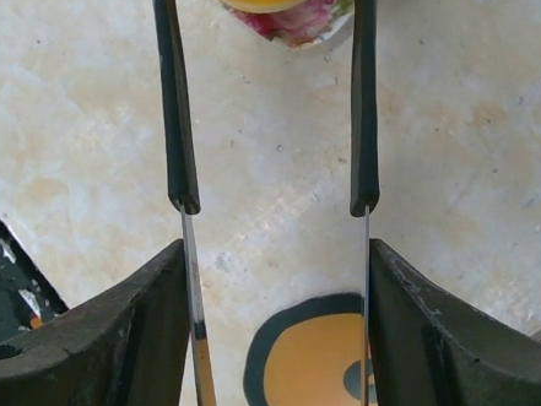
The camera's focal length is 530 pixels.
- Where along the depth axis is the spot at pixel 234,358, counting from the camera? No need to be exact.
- 25 cm
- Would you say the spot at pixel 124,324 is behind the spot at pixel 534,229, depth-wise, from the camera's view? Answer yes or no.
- No
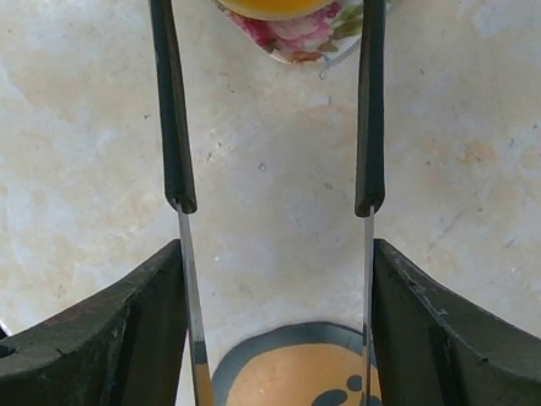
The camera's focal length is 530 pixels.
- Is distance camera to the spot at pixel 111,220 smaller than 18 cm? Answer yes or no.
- No
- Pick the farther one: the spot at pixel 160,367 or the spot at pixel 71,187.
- The spot at pixel 71,187
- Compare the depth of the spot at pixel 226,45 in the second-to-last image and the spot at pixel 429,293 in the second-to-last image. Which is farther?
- The spot at pixel 226,45 in the second-to-last image
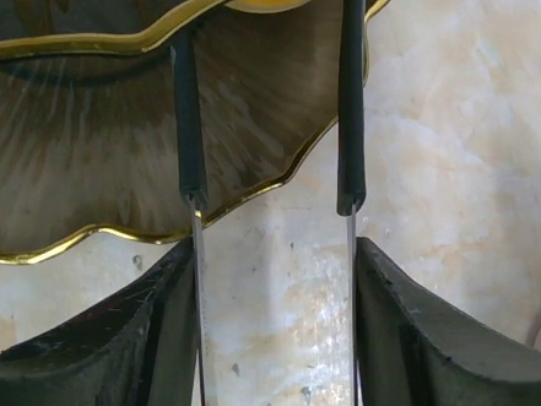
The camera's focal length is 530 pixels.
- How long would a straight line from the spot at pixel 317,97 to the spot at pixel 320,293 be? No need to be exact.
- 8 cm
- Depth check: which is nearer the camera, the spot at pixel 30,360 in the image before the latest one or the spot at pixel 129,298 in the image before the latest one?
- The spot at pixel 30,360 in the image before the latest one
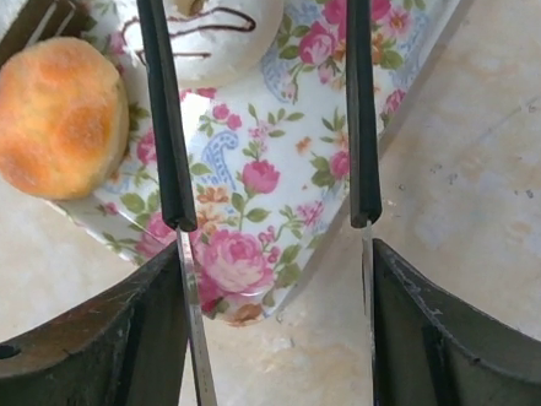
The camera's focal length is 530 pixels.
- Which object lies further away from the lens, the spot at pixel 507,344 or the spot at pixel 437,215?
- The spot at pixel 437,215
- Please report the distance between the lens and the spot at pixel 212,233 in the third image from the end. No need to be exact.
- 23 cm
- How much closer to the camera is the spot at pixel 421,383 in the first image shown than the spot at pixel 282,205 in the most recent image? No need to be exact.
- 13 cm
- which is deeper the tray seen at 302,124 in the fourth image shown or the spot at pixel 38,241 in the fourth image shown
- The spot at pixel 38,241 in the fourth image shown
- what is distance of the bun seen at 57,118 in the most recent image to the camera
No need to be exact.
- 21 cm
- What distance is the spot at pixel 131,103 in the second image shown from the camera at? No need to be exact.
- 22 cm
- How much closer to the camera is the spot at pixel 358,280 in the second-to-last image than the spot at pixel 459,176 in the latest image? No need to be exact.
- 7 cm
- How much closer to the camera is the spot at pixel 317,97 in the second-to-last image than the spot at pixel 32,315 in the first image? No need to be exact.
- 9 cm
